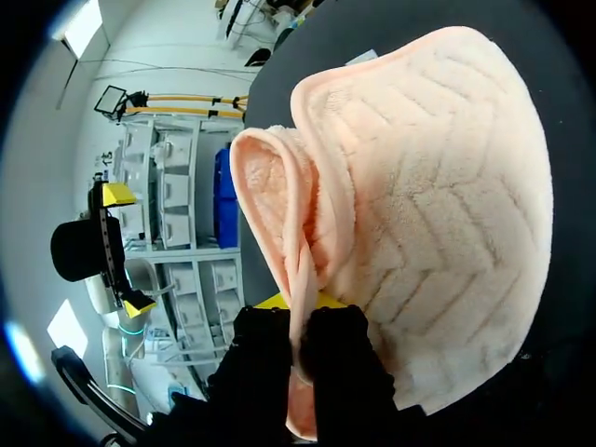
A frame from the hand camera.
Input: What distance separates the point at (x=171, y=102) from the camera (millimetres)? Reply in plain English.
Output: Estimated at 1280 mm.
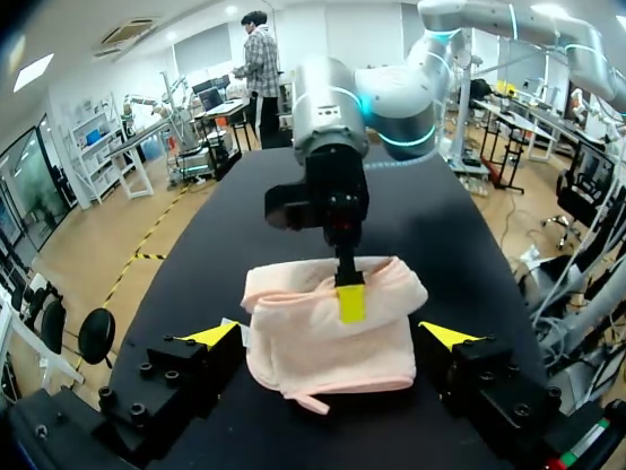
Input: What distance separates the towel at (x=390, y=346) from the camera (millimetres)? Reply in plain English.
Output: Estimated at 232 mm.
